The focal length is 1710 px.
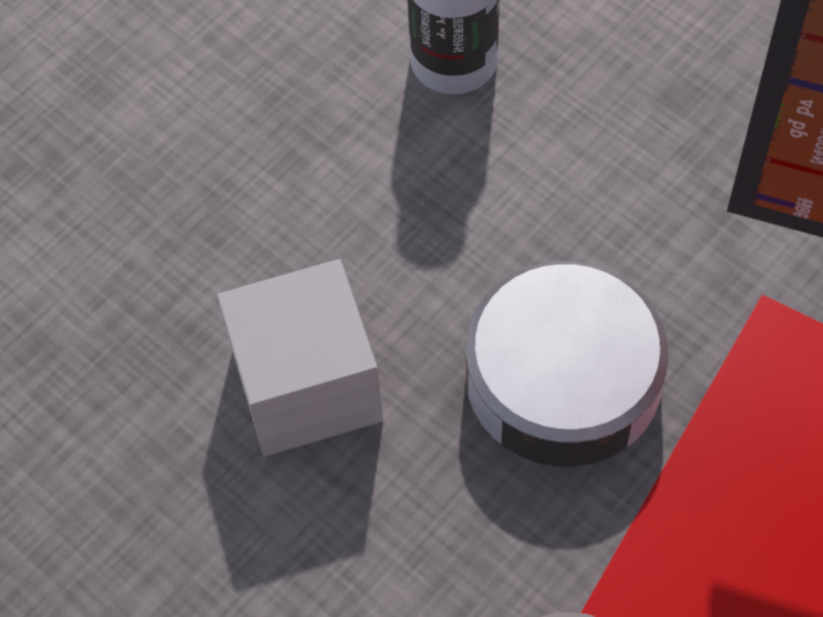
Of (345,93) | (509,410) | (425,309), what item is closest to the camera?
(509,410)

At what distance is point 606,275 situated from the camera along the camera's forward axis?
0.73 meters

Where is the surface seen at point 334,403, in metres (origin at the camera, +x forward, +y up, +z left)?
(0.711, -0.039, 0.032)

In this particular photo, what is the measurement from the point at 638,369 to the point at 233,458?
0.579 ft

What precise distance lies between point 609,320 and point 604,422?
0.153 feet

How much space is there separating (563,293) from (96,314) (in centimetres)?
21.1

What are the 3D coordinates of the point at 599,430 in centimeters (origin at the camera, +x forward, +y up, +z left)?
(70.1, -5.0, -7.7)

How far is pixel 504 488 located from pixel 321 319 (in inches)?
4.21

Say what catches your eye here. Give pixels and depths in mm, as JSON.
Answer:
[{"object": "can", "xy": [565, 363], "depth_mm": 713}]

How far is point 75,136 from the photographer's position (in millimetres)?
816

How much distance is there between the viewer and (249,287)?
28.08 inches

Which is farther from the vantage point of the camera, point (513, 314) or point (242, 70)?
point (242, 70)

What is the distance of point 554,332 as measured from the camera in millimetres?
720

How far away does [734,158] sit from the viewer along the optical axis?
799 millimetres

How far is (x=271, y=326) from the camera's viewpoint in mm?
704

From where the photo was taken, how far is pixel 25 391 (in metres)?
0.75

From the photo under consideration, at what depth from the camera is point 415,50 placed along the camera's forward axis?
80.6 centimetres

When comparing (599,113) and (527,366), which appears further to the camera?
(599,113)
